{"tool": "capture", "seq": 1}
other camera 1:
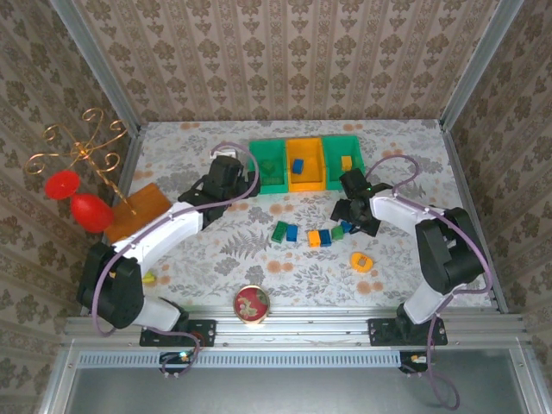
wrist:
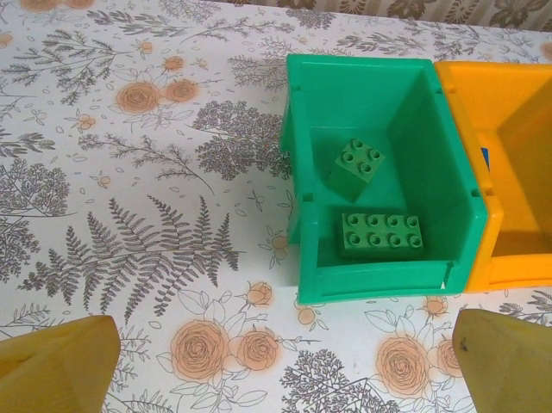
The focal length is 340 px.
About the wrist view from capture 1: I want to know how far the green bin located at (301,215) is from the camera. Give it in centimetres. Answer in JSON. {"answer_cm": 20.2}
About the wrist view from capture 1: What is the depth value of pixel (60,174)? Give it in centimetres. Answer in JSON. {"answer_cm": 28.2}
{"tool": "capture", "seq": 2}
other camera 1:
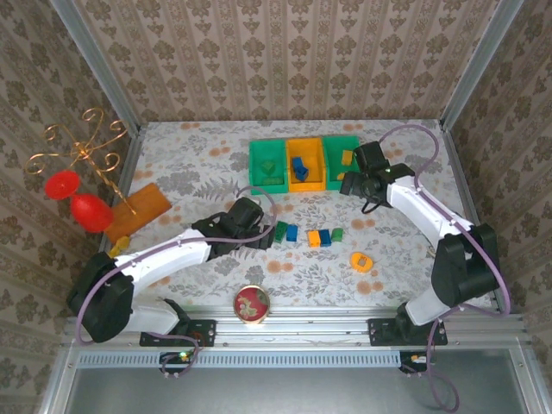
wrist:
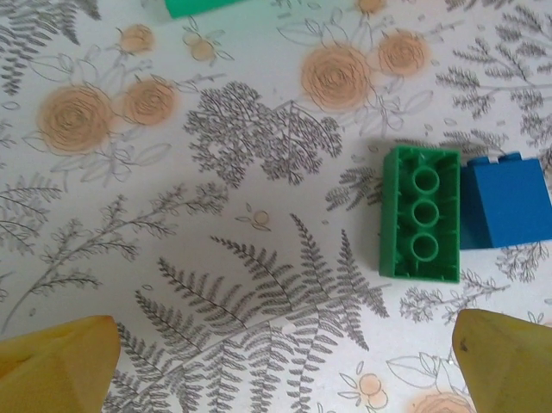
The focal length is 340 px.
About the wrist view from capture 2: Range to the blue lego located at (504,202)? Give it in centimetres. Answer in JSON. {"answer_cm": 15.1}
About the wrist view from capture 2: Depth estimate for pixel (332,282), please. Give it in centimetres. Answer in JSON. {"answer_cm": 17.3}
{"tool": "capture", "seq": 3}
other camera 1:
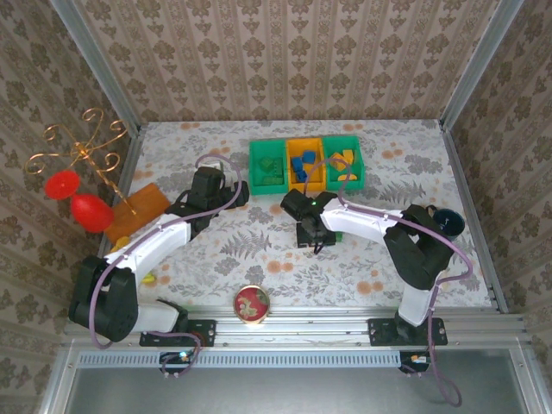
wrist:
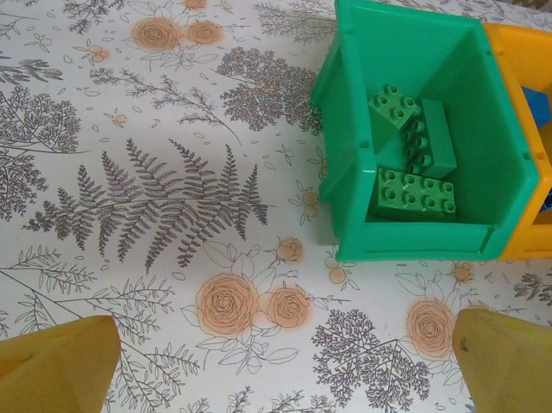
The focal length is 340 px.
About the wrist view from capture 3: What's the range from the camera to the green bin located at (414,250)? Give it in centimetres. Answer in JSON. {"answer_cm": 22.4}
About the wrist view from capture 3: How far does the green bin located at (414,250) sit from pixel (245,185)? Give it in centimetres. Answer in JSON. {"answer_cm": 12.8}
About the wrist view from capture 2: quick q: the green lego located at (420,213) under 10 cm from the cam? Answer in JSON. {"answer": false}
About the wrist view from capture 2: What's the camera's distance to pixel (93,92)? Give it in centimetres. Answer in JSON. {"answer_cm": 18.6}
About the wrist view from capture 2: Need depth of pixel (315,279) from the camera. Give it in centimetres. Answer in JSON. {"answer_cm": 17.3}
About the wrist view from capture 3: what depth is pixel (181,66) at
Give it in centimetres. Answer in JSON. {"answer_cm": 28.5}
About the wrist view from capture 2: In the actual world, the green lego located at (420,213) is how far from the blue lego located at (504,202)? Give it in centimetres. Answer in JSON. {"answer_cm": 3.6}
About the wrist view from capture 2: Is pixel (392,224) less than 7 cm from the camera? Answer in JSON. {"answer": false}
